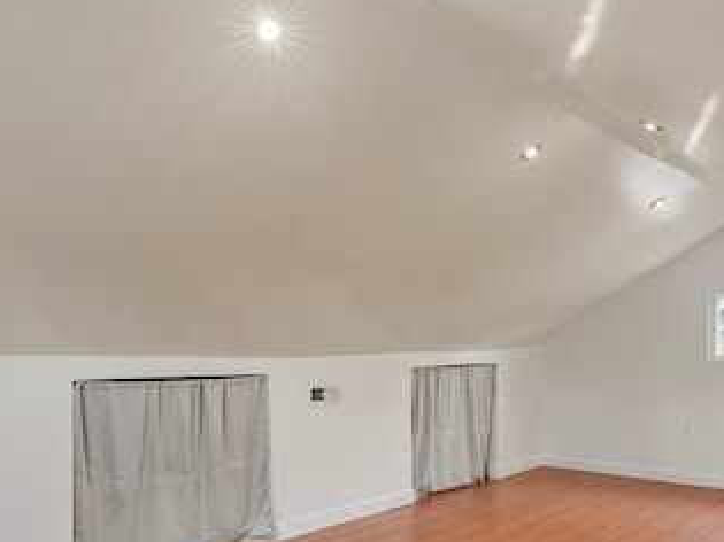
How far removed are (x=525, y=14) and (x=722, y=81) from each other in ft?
1.88

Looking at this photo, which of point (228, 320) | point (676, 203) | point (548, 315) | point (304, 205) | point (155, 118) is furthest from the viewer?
point (548, 315)

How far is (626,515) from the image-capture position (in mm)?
4612

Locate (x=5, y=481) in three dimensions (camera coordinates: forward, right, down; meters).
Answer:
(3.29, -1.70, 1.03)

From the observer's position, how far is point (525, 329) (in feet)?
19.8

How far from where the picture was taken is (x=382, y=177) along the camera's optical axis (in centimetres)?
329

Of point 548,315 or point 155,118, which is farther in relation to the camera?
point 548,315

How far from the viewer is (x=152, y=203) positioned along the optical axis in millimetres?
2850

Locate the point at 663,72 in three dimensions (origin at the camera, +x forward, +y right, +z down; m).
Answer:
(1.91, 0.88, -0.57)

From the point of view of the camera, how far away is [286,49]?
248 centimetres

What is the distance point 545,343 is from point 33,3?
5694 millimetres

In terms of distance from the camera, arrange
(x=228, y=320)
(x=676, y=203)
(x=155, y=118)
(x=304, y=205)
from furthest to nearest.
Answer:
(x=676, y=203) > (x=228, y=320) > (x=304, y=205) > (x=155, y=118)

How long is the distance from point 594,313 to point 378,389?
104 inches

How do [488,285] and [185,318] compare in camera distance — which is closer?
[185,318]

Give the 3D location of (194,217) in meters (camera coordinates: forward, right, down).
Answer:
(3.02, -0.71, -0.21)

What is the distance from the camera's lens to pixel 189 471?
397cm

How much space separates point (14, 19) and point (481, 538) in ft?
12.2

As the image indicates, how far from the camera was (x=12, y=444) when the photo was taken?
334 cm

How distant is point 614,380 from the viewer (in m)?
6.21

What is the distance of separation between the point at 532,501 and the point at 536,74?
365 centimetres

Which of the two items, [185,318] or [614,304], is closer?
[185,318]

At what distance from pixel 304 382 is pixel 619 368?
3337 millimetres

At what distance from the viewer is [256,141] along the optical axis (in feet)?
9.11
